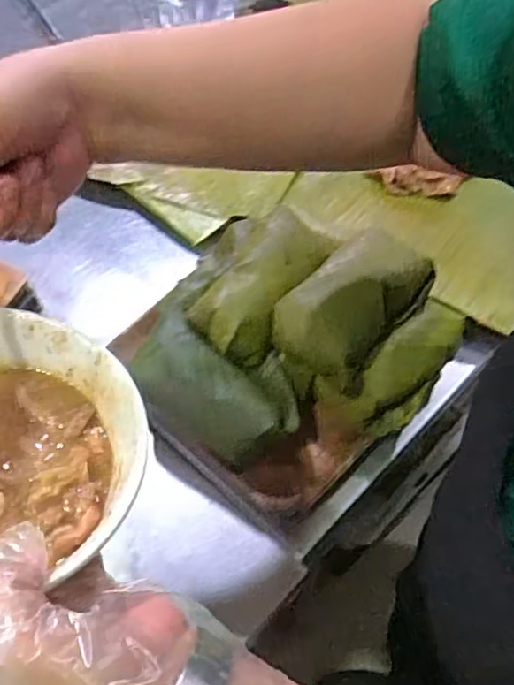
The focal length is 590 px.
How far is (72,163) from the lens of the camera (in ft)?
1.11

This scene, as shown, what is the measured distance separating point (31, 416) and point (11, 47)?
3.716ft

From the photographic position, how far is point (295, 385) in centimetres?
52.8

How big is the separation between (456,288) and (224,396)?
0.27 meters

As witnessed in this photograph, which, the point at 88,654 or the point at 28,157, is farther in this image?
the point at 28,157

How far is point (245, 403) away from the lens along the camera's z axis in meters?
0.51

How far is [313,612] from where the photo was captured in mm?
487

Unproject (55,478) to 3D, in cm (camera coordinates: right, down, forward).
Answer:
(-10.2, 6.9, 28.7)

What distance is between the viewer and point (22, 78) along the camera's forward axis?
0.30m

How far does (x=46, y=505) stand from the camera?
0.930 ft

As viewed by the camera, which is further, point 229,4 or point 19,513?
point 229,4

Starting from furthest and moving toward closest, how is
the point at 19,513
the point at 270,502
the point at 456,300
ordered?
the point at 456,300
the point at 270,502
the point at 19,513

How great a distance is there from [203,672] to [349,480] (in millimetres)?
313

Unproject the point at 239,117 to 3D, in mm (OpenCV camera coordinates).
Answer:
(-11, -132, 370)

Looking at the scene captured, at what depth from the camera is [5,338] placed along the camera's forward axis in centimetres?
33.3

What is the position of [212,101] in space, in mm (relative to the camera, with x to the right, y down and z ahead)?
(-26, -139, 363)

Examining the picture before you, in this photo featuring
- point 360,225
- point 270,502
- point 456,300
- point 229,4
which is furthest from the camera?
point 229,4

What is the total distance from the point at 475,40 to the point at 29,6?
3.731 ft

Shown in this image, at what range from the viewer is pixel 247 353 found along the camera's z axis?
0.53m

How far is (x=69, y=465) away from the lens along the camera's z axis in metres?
0.30

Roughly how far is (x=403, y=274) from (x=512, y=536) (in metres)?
0.29

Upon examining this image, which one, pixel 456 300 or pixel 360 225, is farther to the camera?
pixel 360 225
